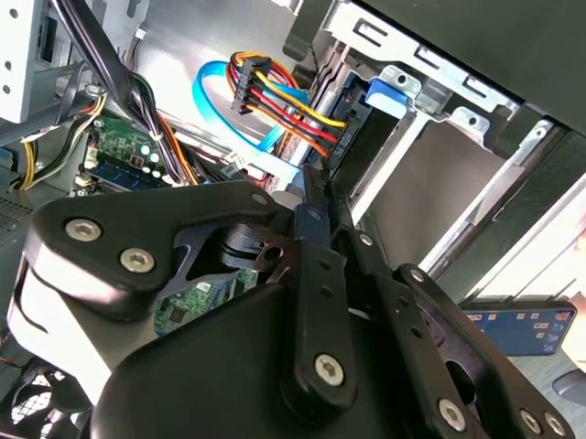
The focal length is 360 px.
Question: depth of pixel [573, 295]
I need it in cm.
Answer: 40.2 cm.

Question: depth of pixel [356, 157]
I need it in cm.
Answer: 16.8 cm.

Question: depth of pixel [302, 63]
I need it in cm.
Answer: 27.7 cm.

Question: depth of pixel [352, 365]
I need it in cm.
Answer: 6.7 cm.

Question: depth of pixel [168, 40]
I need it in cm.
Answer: 28.7 cm.

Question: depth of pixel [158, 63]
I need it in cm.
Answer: 29.5 cm.

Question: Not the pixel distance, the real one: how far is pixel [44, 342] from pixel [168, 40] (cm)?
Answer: 27.5 cm.

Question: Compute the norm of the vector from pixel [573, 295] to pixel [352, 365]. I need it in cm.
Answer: 45.7 cm.

